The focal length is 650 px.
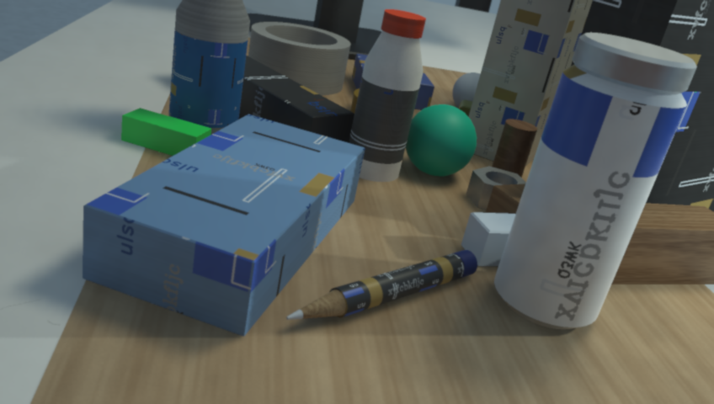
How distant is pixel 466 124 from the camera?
0.498m

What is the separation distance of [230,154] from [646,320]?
10.34 inches

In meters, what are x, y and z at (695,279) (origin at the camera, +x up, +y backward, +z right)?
(-0.051, -0.436, 0.226)

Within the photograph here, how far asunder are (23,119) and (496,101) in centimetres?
37.6

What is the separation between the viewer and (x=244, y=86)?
1.758 feet

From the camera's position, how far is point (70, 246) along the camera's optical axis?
340mm

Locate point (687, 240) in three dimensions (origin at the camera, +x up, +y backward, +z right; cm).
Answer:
(-2.4, -41.6, 21.1)

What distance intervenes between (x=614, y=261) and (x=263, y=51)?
426 millimetres

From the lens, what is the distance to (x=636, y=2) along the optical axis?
0.401m

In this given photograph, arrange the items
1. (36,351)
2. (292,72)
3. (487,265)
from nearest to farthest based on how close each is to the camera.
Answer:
(36,351)
(487,265)
(292,72)

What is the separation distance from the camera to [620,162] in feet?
1.011

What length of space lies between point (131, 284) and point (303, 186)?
105 mm

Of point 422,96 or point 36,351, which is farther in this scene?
point 422,96

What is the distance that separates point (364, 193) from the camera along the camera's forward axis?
47.0cm

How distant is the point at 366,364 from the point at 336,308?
0.107ft

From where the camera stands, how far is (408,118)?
480 mm

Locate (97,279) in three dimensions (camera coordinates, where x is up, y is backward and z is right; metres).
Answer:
(-0.037, -0.313, -0.124)

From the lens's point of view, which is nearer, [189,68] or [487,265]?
[487,265]

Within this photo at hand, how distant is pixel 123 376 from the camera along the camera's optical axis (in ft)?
0.865

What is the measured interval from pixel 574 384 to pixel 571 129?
123mm

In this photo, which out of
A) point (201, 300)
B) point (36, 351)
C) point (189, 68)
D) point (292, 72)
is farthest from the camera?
point (292, 72)

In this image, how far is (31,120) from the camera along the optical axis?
0.474m
